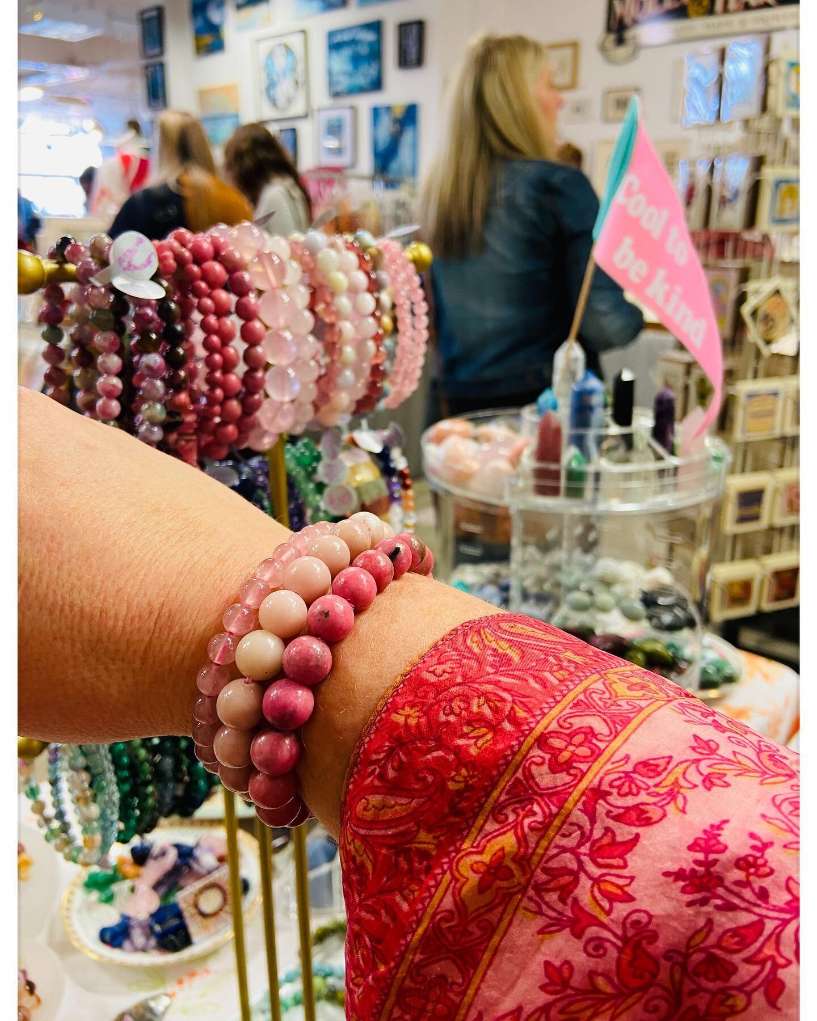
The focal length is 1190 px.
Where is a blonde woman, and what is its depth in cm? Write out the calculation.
Pixel: (510, 237)
Endpoints: (504, 38), (516, 405)
Size in the image = √((516 - 504)² + (405 - 38)²) = 367 px
True size ≈ 68.0 cm
Distance from the camera = focal length × true size / size in the image = 1190 × 68.0 / 367 = 220.5 cm
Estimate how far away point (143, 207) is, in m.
1.959
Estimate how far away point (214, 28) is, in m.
2.599
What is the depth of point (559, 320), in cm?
225.9
